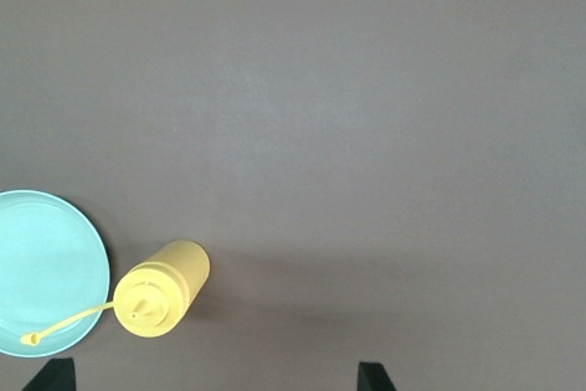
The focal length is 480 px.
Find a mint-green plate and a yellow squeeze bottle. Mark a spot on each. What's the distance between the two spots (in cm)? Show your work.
Mint-green plate: at (24, 262), depth ≈ 57.7 cm
Yellow squeeze bottle: at (154, 296), depth ≈ 40.3 cm
Offset across the image ≈ 19.3 cm
Depth offset = 57.7 - 40.3 = 17.4 cm
Distance = √(offset across the image² + depth offset²) = √(19.3² + 17.4²) = 26.0 cm
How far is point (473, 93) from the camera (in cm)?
55.4
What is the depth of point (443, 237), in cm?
56.4
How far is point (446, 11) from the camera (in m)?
0.550
